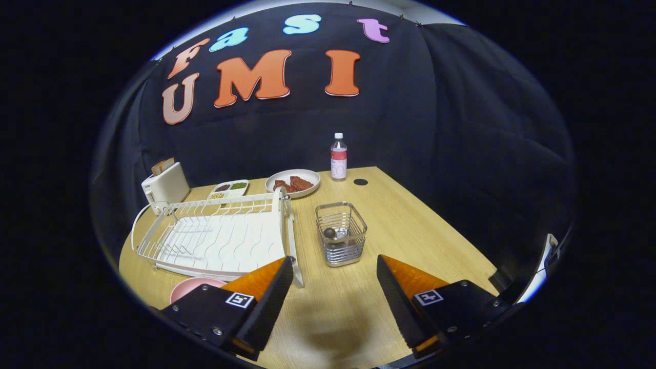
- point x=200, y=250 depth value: 0.262m
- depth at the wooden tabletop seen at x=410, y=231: 0.336m
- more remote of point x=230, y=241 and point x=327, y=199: Point x=327, y=199
